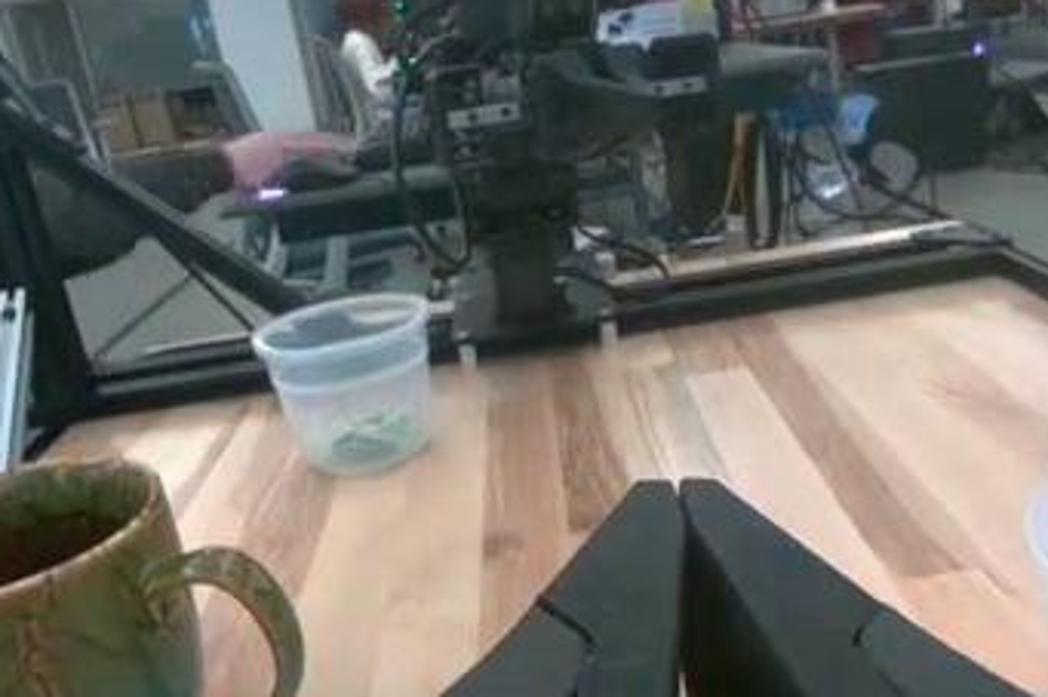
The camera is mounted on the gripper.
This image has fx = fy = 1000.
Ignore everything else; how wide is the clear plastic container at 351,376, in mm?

88

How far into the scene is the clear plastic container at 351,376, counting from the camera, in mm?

576

